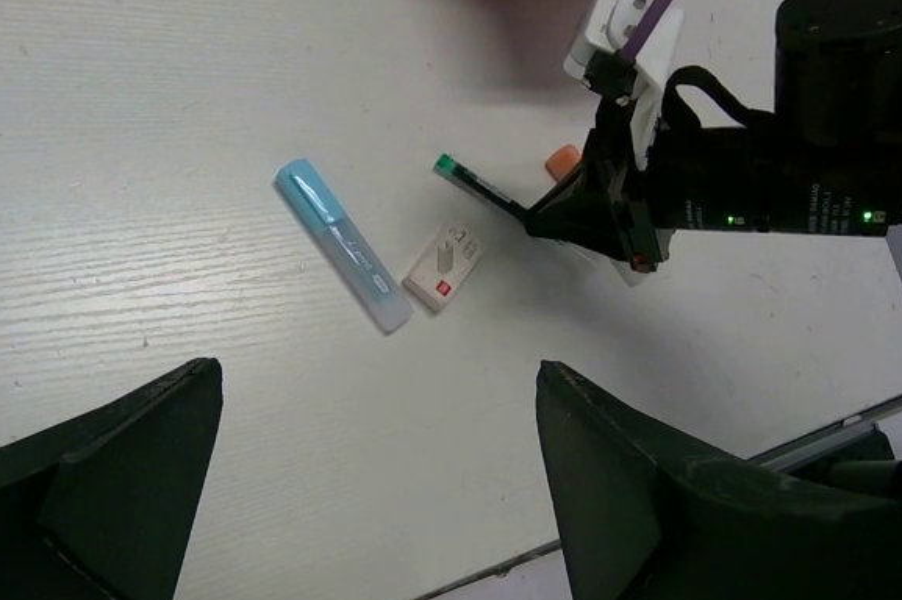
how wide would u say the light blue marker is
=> 2.5 centimetres
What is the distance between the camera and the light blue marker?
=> 36.9 centimetres
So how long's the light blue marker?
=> 11.9 centimetres
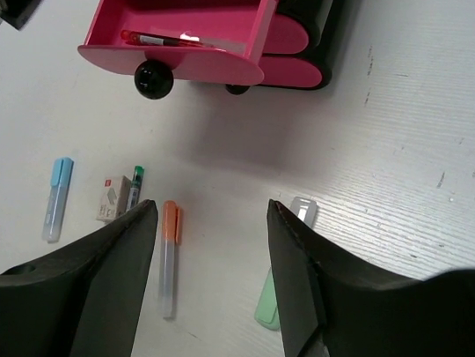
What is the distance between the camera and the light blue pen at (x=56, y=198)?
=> 46.5 centimetres
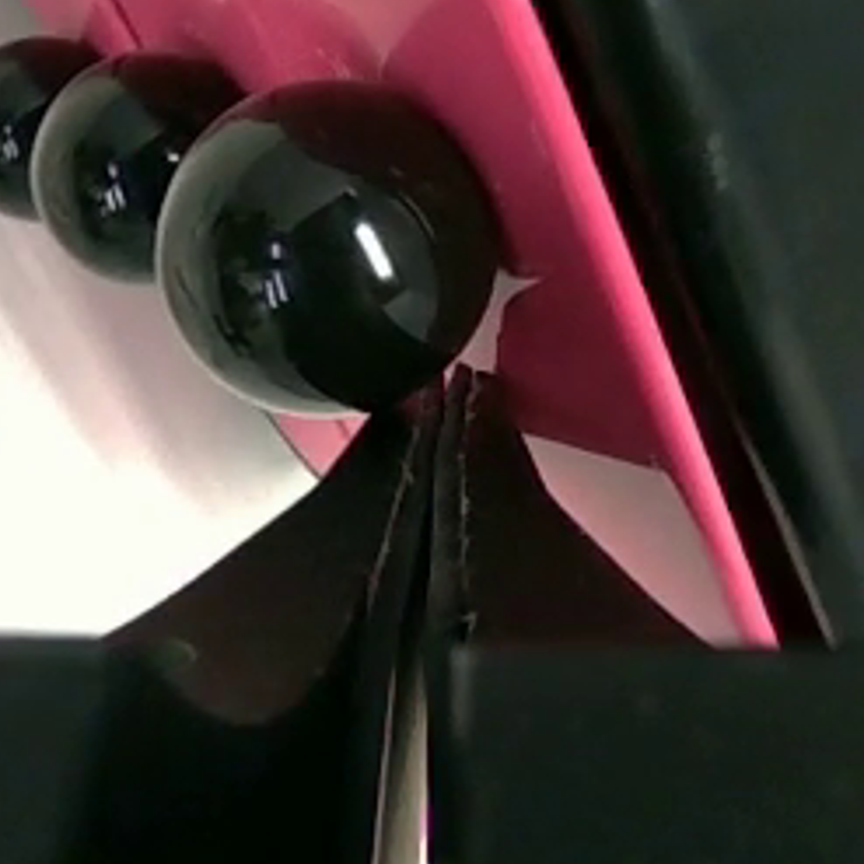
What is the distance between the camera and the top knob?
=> 11.3 centimetres
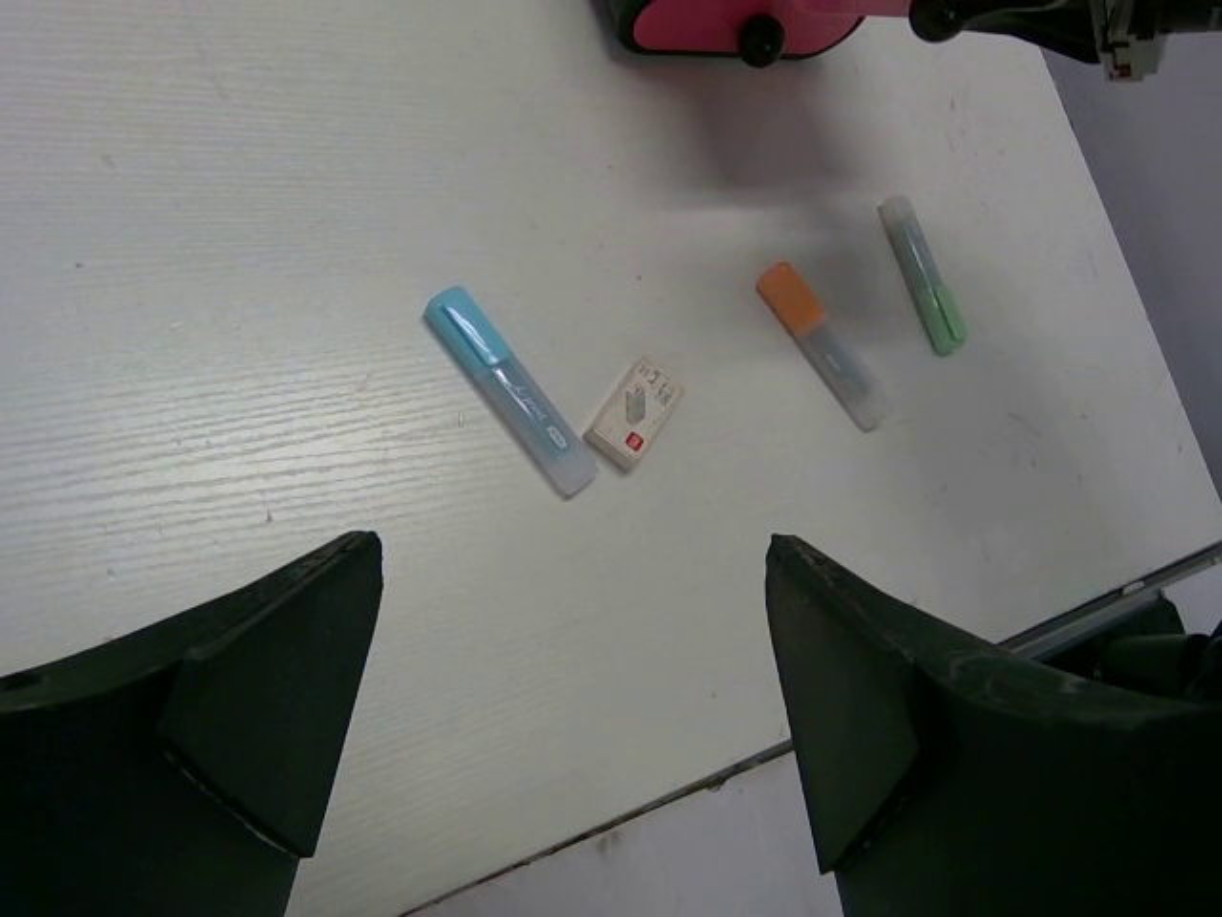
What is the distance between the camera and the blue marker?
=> 36.8 centimetres
